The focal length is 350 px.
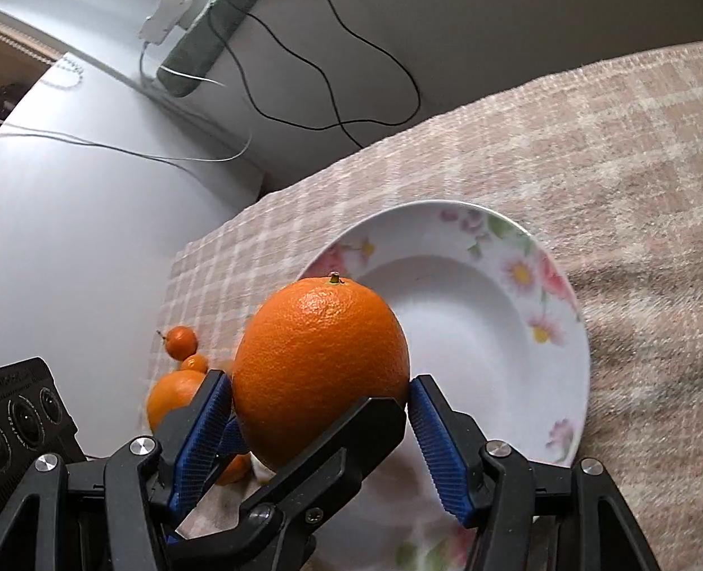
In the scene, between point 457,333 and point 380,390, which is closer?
point 380,390

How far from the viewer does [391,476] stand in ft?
0.476

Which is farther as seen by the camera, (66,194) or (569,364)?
(66,194)

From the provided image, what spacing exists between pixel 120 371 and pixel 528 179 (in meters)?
0.531

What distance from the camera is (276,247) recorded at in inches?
11.96

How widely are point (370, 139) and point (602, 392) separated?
0.541 m

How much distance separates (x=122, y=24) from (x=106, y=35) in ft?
0.183

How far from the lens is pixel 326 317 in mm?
99

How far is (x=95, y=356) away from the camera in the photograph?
38.8 cm

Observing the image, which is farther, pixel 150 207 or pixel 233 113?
pixel 233 113

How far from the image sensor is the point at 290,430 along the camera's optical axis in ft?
0.309

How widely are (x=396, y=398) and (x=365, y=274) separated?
0.098m

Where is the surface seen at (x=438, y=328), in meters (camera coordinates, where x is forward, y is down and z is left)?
(0.164, 0.021, -0.042)

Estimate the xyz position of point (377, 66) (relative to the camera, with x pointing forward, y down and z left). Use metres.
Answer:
(0.443, -0.325, -0.047)

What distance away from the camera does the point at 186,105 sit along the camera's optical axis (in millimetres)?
529

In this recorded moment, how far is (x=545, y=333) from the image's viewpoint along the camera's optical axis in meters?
0.113

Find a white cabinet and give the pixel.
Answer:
(4, 251)

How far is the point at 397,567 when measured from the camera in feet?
0.334
